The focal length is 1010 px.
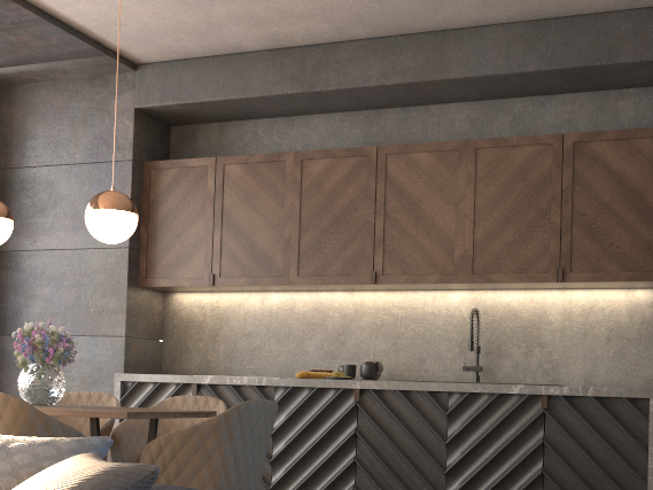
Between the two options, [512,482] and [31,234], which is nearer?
[512,482]

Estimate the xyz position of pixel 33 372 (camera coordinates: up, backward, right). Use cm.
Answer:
(-58, -452, -133)

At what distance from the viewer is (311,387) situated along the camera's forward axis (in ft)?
20.4

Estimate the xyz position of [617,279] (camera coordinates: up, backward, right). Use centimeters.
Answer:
(-20, -578, 164)

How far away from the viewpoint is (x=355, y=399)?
19.6 feet

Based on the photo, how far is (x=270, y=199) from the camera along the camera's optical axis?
666 cm

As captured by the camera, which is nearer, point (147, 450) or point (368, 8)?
point (147, 450)

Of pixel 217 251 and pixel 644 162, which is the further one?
pixel 217 251

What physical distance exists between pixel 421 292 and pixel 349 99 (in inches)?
51.9

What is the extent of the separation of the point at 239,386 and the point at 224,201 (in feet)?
4.16

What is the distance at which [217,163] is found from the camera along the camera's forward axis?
22.4ft

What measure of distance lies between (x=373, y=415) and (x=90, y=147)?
2.78 metres

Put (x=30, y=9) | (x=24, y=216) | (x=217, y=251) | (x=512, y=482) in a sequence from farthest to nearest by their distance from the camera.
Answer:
(x=24, y=216) > (x=217, y=251) > (x=30, y=9) > (x=512, y=482)

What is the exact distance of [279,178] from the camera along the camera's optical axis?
6.66 metres

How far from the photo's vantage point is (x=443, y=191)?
20.5 feet

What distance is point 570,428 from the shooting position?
18.2 ft

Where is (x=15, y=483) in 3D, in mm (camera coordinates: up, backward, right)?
(-624, -2584, -816)

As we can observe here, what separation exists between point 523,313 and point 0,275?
3667 mm

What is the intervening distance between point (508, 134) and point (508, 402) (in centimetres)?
177

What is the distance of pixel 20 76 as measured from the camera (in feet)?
23.6

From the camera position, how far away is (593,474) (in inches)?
215

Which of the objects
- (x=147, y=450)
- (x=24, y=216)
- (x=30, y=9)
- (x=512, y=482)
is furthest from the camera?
(x=24, y=216)

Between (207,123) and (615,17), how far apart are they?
9.42 feet
